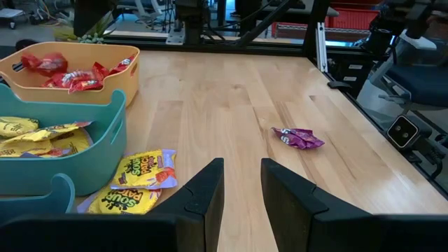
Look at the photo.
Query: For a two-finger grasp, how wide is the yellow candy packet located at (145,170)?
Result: 2.8 inches
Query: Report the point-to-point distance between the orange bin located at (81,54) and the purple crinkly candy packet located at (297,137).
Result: 17.9 inches
